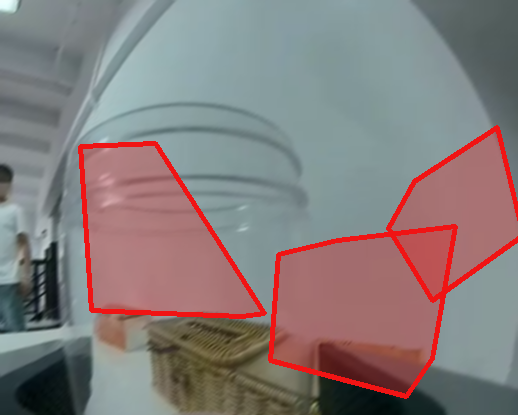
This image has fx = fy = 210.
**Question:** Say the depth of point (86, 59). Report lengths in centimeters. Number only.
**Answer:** 174.0

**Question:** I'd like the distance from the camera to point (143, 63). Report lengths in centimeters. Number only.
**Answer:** 78.1

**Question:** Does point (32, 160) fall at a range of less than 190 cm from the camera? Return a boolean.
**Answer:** False

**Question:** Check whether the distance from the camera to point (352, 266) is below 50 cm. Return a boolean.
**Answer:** True

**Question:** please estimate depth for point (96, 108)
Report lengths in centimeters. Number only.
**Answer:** 114.9

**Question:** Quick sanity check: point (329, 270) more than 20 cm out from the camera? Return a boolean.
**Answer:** True

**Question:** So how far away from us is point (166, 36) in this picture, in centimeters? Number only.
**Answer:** 70.3

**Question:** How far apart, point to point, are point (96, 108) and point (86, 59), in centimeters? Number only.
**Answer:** 149.8

